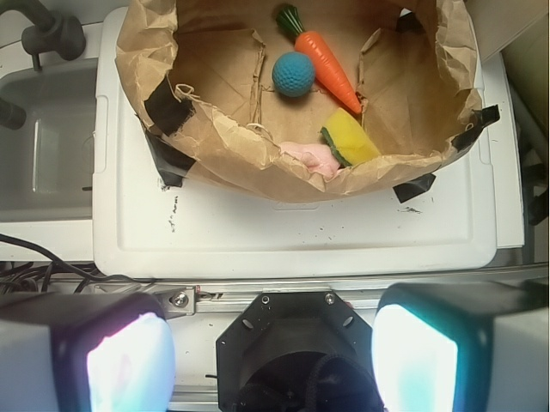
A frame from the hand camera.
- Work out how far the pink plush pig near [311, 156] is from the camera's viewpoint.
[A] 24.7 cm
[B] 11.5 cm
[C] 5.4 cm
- A
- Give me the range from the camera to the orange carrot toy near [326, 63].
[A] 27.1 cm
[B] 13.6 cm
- A
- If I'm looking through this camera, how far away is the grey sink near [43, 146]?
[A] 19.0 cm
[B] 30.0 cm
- B
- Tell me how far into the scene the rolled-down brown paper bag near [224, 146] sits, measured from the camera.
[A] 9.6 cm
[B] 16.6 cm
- B
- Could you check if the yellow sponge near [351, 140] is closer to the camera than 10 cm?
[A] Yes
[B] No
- B
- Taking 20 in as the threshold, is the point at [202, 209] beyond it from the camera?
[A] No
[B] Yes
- A
